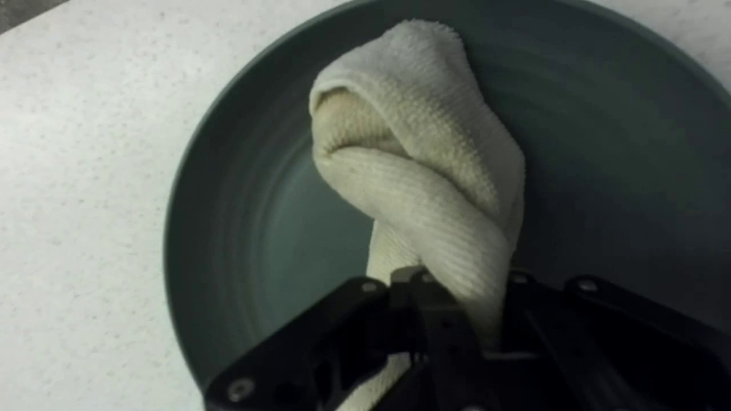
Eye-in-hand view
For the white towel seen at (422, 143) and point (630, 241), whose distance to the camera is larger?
point (630, 241)
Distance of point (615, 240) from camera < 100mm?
no
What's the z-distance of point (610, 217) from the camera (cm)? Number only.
17.6
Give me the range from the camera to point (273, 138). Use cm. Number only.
18.9
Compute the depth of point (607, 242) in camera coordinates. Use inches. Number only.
7.0
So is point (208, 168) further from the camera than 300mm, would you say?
no
